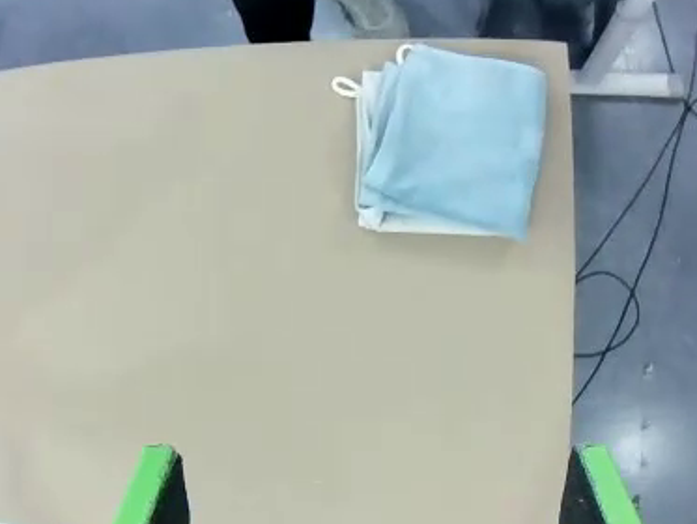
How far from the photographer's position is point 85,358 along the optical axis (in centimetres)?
76.3

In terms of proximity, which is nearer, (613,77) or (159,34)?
(613,77)

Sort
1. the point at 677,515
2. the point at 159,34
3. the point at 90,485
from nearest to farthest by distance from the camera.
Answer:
the point at 90,485
the point at 677,515
the point at 159,34

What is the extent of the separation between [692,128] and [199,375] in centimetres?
140.3

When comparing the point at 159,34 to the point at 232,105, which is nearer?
the point at 232,105

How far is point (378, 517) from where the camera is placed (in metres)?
0.71

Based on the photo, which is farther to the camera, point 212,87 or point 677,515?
point 677,515

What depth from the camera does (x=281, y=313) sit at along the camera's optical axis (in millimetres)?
736

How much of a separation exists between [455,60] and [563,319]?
0.30 metres

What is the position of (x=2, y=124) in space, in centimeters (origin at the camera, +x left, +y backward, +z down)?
(45.4, -80.1, -18.4)

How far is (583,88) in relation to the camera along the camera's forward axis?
61.27 inches

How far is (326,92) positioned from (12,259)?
441 mm

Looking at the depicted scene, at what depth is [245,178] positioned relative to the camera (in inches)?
29.63

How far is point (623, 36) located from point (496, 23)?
34.4cm

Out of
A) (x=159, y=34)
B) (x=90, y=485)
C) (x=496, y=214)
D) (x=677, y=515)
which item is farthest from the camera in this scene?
(x=159, y=34)

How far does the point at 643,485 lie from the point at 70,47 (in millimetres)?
1937

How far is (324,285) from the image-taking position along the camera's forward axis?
2.404 feet

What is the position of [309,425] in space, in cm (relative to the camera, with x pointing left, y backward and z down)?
(4.3, -72.4, 17.8)

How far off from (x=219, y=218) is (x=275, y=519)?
13.58 inches

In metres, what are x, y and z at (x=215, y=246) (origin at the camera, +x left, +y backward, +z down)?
(0.149, -0.751, -0.018)

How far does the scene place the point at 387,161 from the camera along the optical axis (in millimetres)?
706

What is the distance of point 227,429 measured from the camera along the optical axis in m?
0.73

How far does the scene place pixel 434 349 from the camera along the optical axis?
0.71 m
